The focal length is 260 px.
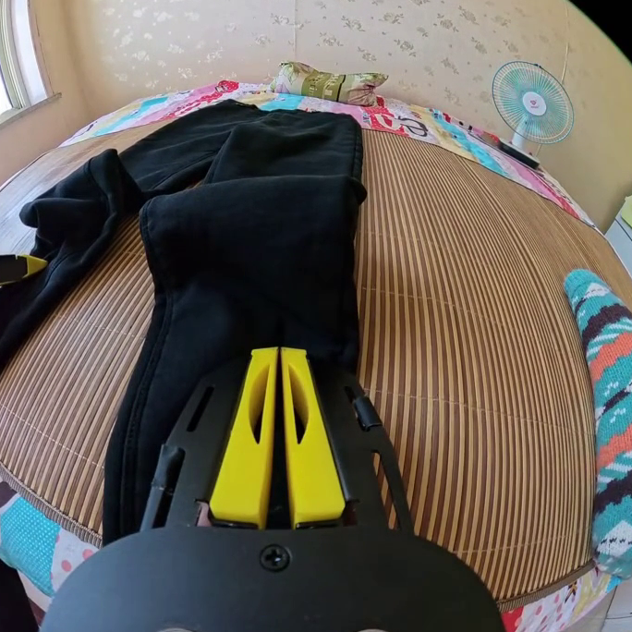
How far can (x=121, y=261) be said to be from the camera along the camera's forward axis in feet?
0.838

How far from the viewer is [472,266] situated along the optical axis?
0.325 meters

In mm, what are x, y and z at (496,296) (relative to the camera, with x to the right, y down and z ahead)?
(234, -33, 298)

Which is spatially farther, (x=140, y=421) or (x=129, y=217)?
(x=129, y=217)

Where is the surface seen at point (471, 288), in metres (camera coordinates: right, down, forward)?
(0.191, -0.039, 0.294)

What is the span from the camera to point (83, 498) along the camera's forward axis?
0.107 meters

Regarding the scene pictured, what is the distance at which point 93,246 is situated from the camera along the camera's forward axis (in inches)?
9.83

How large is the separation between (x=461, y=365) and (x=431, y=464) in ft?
0.325

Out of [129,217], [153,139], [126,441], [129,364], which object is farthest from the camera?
[153,139]

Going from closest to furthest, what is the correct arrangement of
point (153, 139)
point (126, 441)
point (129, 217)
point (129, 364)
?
point (126, 441) < point (129, 364) < point (129, 217) < point (153, 139)

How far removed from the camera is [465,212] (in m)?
0.429

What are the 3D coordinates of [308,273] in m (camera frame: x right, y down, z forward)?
(-0.006, -0.033, 0.200)

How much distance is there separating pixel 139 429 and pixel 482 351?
12.24 inches

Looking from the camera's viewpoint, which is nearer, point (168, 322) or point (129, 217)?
point (168, 322)

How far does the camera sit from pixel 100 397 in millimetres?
158

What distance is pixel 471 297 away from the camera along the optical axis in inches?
11.16

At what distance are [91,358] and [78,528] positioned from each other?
0.150 meters

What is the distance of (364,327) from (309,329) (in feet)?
0.180

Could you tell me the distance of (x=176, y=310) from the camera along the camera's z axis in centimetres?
20.0

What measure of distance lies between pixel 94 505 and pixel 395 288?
0.333m

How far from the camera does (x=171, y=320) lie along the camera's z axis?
0.195m

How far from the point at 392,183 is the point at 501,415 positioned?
1.331 ft

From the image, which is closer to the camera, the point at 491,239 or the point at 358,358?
the point at 358,358
